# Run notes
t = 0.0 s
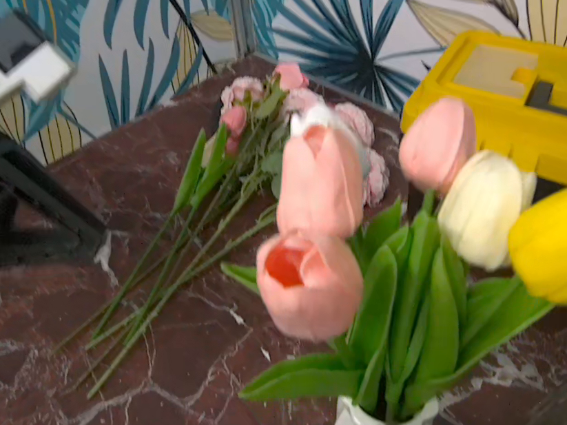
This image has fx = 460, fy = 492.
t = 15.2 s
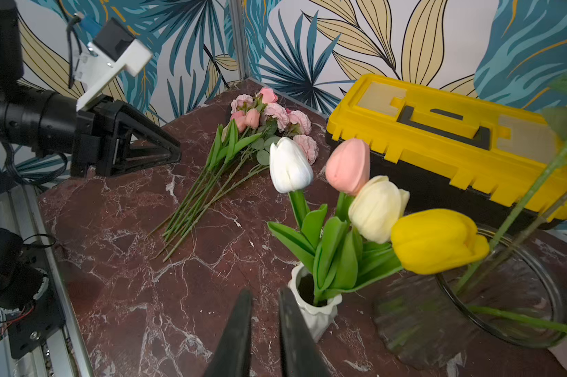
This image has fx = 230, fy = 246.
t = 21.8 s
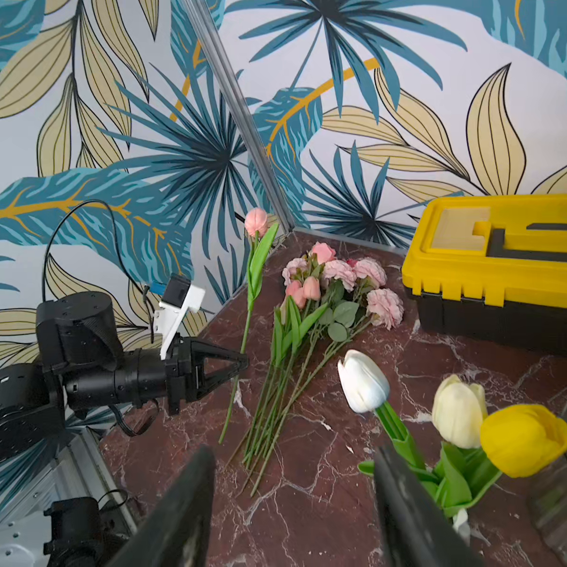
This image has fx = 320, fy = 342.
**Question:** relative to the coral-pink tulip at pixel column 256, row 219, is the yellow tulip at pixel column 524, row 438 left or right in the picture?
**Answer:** Right.

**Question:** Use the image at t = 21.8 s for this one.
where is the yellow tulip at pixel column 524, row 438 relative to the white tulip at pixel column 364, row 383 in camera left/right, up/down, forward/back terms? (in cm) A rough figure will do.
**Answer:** Right 7 cm, down 1 cm, back 7 cm.

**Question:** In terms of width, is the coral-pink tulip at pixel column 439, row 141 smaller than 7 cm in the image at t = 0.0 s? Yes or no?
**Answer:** Yes.

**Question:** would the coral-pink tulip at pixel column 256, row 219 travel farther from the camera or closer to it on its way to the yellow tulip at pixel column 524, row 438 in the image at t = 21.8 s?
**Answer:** Closer.

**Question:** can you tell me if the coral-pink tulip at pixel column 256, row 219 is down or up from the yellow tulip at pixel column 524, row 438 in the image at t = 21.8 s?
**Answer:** Up.

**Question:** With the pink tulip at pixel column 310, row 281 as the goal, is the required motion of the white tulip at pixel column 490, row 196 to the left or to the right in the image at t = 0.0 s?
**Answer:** Left.

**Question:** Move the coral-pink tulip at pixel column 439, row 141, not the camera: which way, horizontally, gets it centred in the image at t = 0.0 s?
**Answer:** Left.

